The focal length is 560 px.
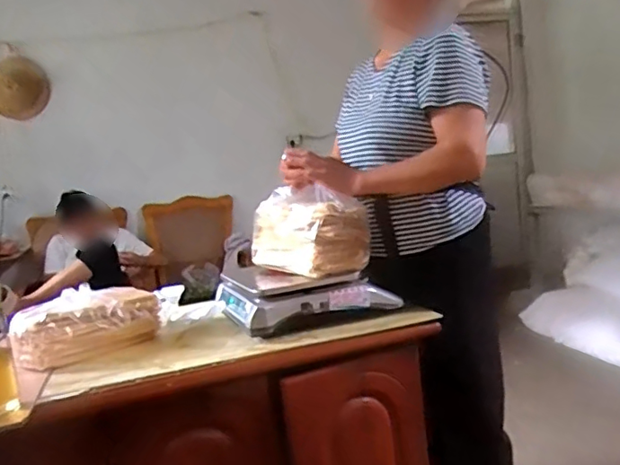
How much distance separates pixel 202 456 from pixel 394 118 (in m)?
0.81

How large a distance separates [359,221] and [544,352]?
1839 mm

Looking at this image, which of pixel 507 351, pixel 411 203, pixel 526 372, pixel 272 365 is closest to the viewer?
pixel 272 365

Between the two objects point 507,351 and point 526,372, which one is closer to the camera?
point 526,372

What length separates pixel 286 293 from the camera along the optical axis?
1150mm

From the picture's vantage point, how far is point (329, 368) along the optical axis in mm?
1109

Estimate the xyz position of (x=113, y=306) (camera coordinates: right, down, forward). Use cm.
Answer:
(-41.0, 15.5, 117.3)

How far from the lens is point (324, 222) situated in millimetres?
1134

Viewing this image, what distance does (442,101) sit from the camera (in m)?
1.13

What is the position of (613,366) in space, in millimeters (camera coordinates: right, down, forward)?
(1314, 582, 2436)

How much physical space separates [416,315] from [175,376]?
495 millimetres

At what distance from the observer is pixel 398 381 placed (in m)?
1.16

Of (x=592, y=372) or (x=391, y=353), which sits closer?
(x=391, y=353)

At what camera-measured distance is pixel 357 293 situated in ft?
3.83

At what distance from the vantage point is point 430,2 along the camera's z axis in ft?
4.13

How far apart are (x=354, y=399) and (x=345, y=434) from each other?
7.3cm

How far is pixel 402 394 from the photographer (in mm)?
1167

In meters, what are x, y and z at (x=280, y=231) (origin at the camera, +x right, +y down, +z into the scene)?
(-0.064, -0.003, 1.233)

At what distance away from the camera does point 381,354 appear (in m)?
1.13

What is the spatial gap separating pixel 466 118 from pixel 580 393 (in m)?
1.59

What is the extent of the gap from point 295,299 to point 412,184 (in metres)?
0.34

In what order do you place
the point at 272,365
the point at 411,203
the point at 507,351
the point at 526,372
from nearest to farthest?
1. the point at 272,365
2. the point at 411,203
3. the point at 526,372
4. the point at 507,351
